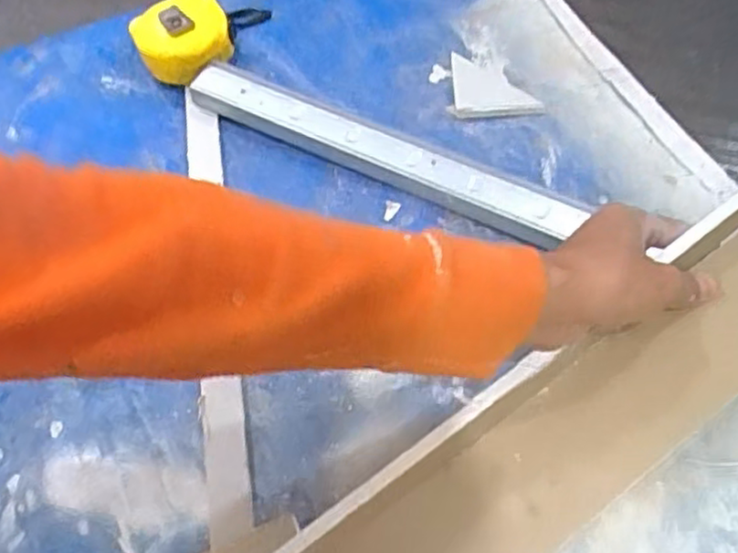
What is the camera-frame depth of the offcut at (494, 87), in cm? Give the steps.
Edges: (449, 109), (544, 109)
True span across the line of sight ≈ 8.0 cm
Span in the image = 544 - 449 = 95 px
Focal length ≈ 690 px
Depth = focal length * true span / span in the image = 690 * 8.0 / 95 = 58.1 cm
